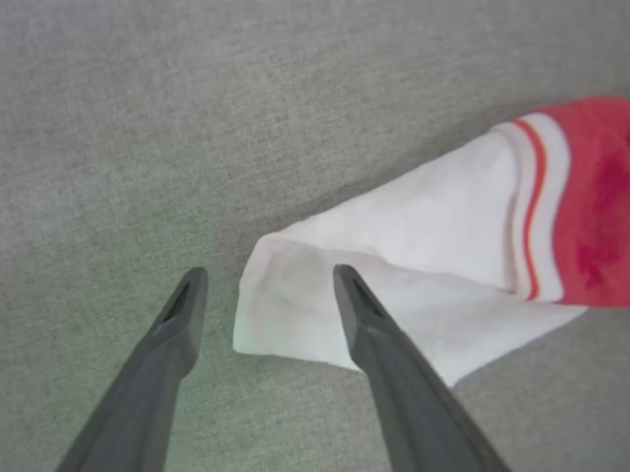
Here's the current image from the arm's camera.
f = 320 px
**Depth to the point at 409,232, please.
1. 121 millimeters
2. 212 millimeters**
1

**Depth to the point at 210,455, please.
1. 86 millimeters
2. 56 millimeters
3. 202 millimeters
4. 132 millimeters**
4

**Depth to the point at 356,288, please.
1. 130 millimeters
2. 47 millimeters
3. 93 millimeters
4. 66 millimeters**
3

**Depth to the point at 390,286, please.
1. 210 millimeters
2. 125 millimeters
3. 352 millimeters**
2

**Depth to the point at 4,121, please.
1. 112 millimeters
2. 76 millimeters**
1

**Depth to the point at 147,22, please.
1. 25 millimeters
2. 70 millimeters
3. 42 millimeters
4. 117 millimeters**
4

